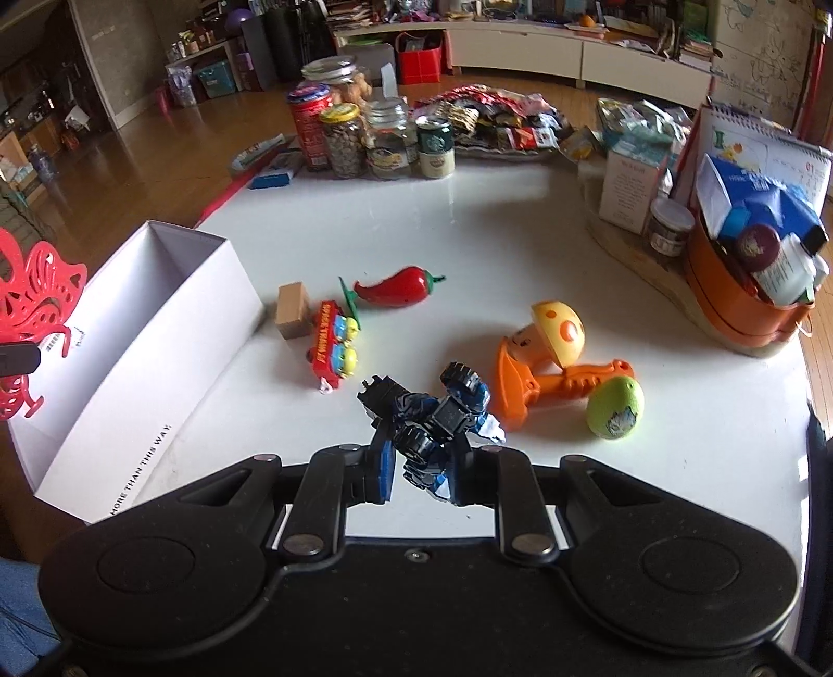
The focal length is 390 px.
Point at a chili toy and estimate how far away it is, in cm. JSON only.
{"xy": [412, 285], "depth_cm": 40.9}
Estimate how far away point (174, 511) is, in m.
0.06
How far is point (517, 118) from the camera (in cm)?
57.9
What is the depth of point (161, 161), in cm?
172.6
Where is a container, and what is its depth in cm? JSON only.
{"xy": [307, 99], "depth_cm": 53.9}
